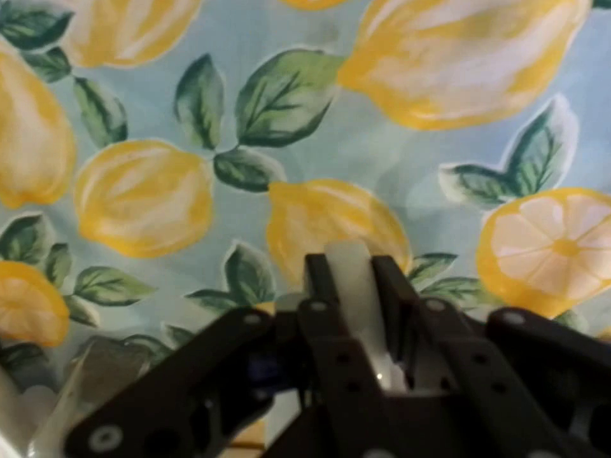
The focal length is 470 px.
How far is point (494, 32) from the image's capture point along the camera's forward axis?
185 millimetres

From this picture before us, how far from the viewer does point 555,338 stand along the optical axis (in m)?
0.12

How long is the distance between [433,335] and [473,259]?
144 millimetres

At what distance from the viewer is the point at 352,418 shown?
0.259 ft

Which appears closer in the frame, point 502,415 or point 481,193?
point 502,415

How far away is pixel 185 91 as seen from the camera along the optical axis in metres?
0.21

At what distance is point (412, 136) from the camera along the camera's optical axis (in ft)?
0.69

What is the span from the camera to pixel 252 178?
0.23 meters

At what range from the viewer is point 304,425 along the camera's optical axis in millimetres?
88

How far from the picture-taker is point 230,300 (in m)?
0.28

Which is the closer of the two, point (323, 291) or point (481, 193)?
point (323, 291)

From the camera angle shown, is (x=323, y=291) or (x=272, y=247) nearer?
(x=323, y=291)

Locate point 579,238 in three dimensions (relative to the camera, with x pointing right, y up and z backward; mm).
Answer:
(130, -5, -235)

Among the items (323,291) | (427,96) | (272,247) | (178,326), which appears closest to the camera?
(323,291)

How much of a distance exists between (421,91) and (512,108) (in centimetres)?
3.8

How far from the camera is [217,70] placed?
0.654 feet

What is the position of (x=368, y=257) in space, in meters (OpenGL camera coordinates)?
(0.022, -0.010, -0.171)

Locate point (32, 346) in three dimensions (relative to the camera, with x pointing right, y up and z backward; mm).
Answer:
(-193, -83, -315)

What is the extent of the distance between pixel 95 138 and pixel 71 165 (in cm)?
2.3

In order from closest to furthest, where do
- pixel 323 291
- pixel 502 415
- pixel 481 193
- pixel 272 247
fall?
pixel 502 415 → pixel 323 291 → pixel 481 193 → pixel 272 247

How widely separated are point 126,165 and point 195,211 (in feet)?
0.14

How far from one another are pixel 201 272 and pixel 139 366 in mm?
96
